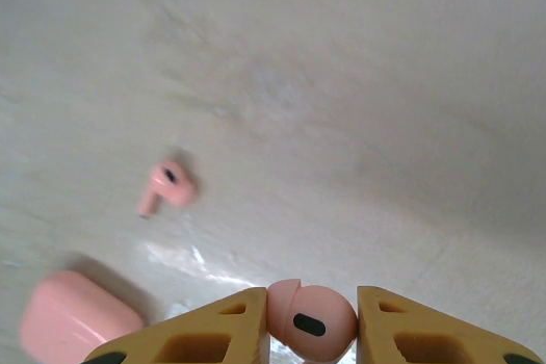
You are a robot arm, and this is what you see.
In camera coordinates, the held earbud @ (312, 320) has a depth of 0.082 meters.
